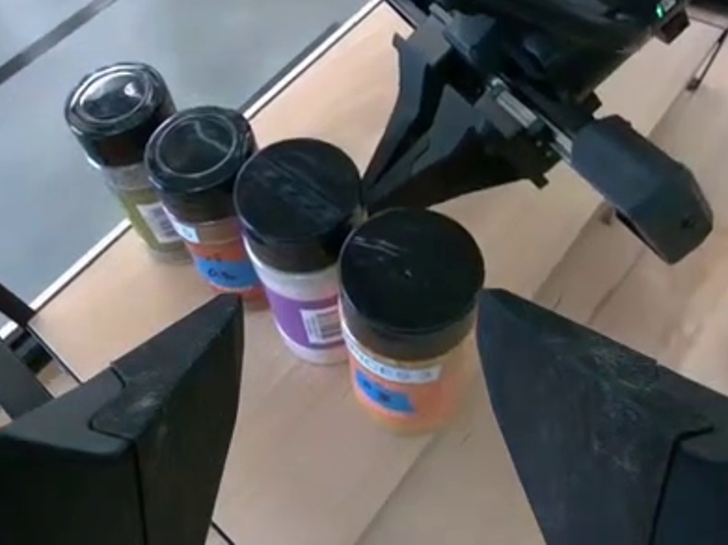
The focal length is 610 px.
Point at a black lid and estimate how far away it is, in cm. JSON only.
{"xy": [298, 190], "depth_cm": 20.3}
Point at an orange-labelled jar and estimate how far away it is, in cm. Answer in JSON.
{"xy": [414, 268], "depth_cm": 18.2}
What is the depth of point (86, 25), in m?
1.895
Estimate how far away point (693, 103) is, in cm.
39.7
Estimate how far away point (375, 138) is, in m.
0.358
